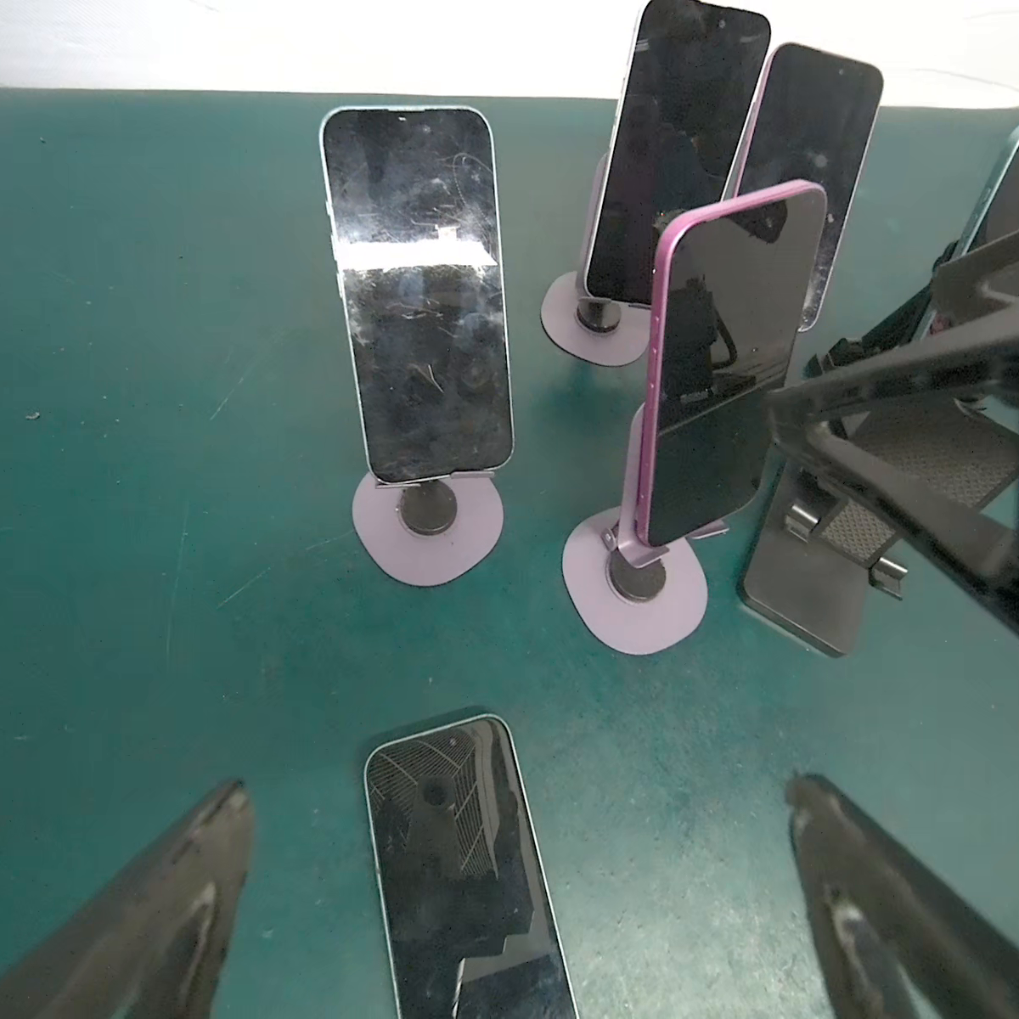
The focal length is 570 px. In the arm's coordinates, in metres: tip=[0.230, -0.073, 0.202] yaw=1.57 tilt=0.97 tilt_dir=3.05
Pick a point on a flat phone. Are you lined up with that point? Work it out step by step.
Flat phone: pixel (464, 864)
Where the gripper would land, going straight down: (459, 821)
Offset right in the image ~ 0.002 m
Offset up in the image ~ -0.016 m
Image right, in the arm's axes = (cos(yaw), sin(yaw)) = (cos(1.57), sin(1.57)) = (0.001, 1.000)
Image up, in the arm's axes = (-sin(yaw), cos(yaw)) = (-1.000, 0.001)
Move = offset right * image right + offset up * image up = 0.002 * (0.001, 1.000) + (-0.016) * (-1.000, 0.001) = (0.016, 0.002) m
Goal = tip + move = (0.230, -0.073) + (0.016, 0.002) = (0.246, -0.071) m
Distance to move = sqrt(0.016**2 + 0.002**2) = 0.016 m
Lined up (within 0.02 m)? 0.016 < 0.02, so yes
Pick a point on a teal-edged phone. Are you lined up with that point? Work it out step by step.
Teal-edged phone: pixel (419, 291)
Where the gripper would land, going straight down: (459, 821)
Offset right in the image ~ -0.030 m
Offset up in the image ~ 0.190 m
Image right, in the arm's axes = (cos(yaw), sin(yaw)) = (cos(1.57), sin(1.57)) = (0.001, 1.000)
Image up, in the arm's axes = (-sin(yaw), cos(yaw)) = (-1.000, 0.001)
Move = offset right * image right + offset up * image up = -0.030 * (0.001, 1.000) + 0.190 * (-1.000, 0.001) = (-0.190, -0.030) m
Goal = tip + move = (0.230, -0.073) + (-0.190, -0.030) = (0.040, -0.103) m
Distance to move = sqrt((-0.190)**2 + (-0.030)**2) = 0.192 m
Lined up (within 0.02 m)? 0.192 >= 0.02, so no
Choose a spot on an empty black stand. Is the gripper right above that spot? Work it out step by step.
Empty black stand: pixel (816, 565)
Where the gripper would land, going straight down: (459, 821)
Offset right in the image ~ 0.212 m
Offset up in the image ~ 0.125 m
Image right, in the arm's axes = (cos(yaw), sin(yaw)) = (cos(1.57), sin(1.57)) = (0.001, 1.000)
Image up, in the arm's axes = (-sin(yaw), cos(yaw)) = (-1.000, 0.001)
Move = offset right * image right + offset up * image up = 0.212 * (0.001, 1.000) + 0.125 * (-1.000, 0.001) = (-0.125, 0.212) m
Goal = tip + move = (0.230, -0.073) + (-0.125, 0.212) = (0.105, 0.139) m
Distance to move = sqrt((-0.125)**2 + 0.212**2) = 0.246 m
Lined up (within 0.02 m)? 0.246 >= 0.02, so no
